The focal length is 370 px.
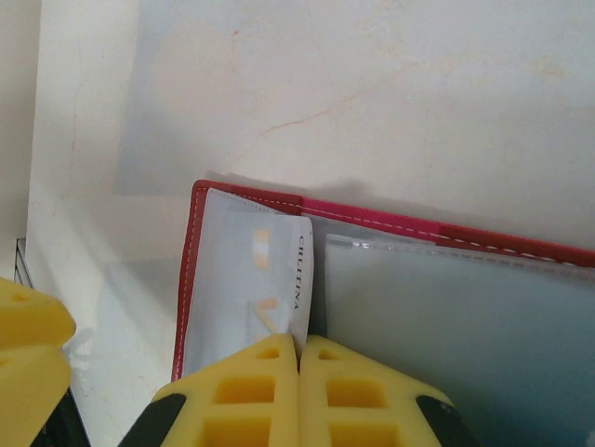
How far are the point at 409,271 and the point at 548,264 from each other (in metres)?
0.027

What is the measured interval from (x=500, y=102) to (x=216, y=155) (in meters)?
0.102

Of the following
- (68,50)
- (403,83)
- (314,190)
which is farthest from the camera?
(68,50)

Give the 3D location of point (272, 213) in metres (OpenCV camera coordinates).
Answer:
(-0.007, -0.003, 0.112)

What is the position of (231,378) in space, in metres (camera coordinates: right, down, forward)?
(-0.013, 0.030, 0.071)

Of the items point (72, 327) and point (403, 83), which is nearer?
point (403, 83)

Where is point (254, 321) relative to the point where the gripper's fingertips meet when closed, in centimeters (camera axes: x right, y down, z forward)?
(-1.4, -0.3, 2.0)

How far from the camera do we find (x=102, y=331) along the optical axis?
245 millimetres

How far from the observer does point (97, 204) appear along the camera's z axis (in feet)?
0.842

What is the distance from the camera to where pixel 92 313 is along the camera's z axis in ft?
0.864

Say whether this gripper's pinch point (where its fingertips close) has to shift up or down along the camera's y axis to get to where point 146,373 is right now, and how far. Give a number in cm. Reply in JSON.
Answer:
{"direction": "down", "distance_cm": 4.5}

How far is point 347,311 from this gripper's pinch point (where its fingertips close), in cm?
1.6

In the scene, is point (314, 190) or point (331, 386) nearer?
point (331, 386)

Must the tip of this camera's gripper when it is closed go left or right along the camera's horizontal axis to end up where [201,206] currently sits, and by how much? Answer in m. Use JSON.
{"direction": "left", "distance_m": 0.039}

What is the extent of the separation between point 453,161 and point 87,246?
274 mm

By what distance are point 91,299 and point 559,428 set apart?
280 millimetres

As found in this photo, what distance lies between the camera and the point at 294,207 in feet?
0.361

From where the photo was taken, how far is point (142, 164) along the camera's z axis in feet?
0.647

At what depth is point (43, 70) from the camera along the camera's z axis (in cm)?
40.9

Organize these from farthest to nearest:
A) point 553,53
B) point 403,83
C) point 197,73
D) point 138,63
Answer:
1. point 138,63
2. point 197,73
3. point 403,83
4. point 553,53

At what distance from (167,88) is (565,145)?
16.6cm

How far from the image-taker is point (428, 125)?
0.081m

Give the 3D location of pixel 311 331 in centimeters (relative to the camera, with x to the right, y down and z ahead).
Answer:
(0.5, 3.1, 10.4)

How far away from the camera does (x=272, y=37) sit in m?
0.120

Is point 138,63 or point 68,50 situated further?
point 68,50

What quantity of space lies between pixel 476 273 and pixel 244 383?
5.1 cm

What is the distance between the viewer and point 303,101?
0.109 m
